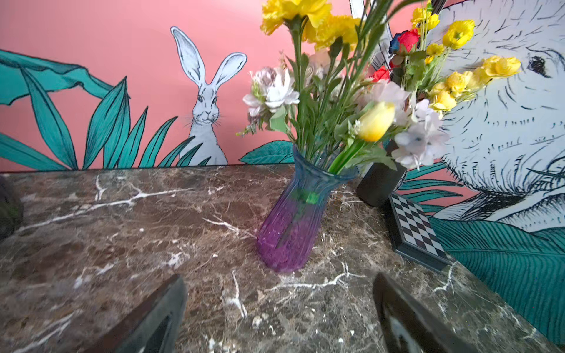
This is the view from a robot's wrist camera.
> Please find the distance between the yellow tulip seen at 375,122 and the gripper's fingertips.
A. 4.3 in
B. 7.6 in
B. 7.6 in
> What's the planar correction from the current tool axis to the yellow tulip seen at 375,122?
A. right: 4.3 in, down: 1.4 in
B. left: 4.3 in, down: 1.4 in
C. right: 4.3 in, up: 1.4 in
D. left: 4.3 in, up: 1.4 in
C. right: 4.3 in, up: 1.4 in
